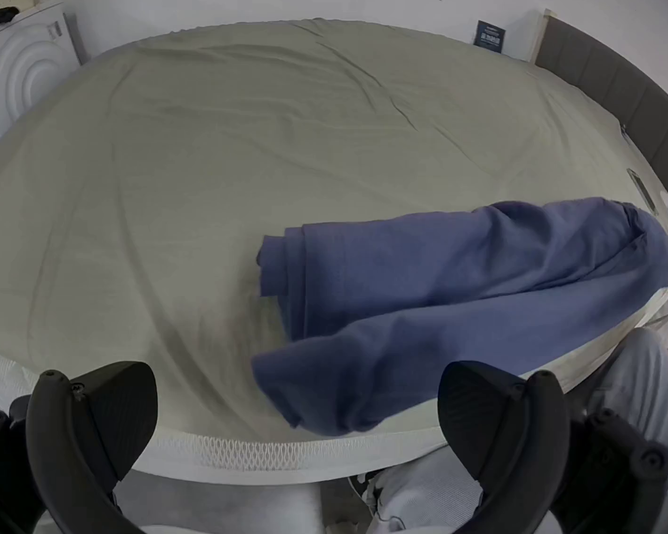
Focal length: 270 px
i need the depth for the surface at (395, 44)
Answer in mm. It's 531 mm away.
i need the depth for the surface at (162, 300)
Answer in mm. It's 163 mm away.
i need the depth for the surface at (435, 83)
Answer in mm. It's 390 mm away.
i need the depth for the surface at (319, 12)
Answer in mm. It's 728 mm away.
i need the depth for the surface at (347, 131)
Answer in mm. It's 274 mm away.
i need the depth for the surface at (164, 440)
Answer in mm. It's 132 mm away.
